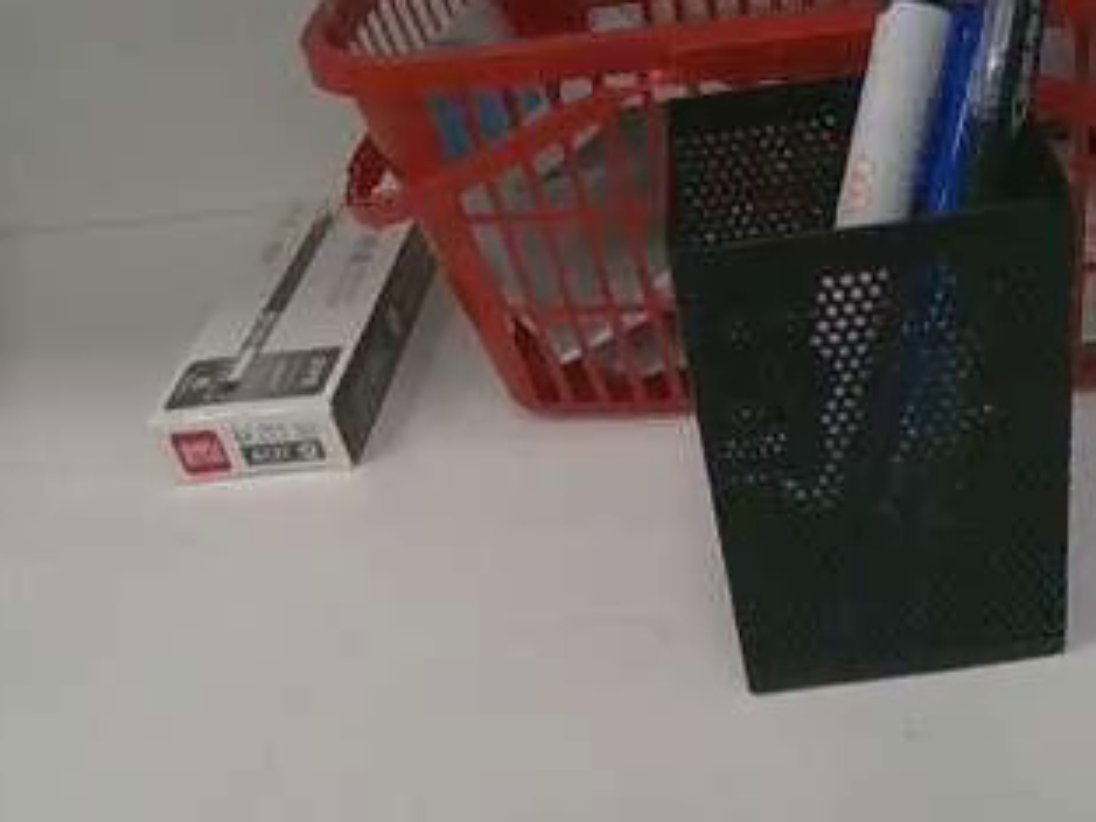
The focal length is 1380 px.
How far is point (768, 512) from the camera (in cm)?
27.6
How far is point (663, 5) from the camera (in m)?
0.460
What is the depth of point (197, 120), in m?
0.523
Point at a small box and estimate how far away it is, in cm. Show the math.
Pixel: (299, 341)
Endpoints: (236, 324), (386, 399)
Apparent size = sqrt((386 - 236)^2 + (399 - 324)^2) = 168 px
Real size ≈ 5.4 cm
Depth = focal length * real size / apparent size = 1380 * 5.4 / 168 = 44.4 cm
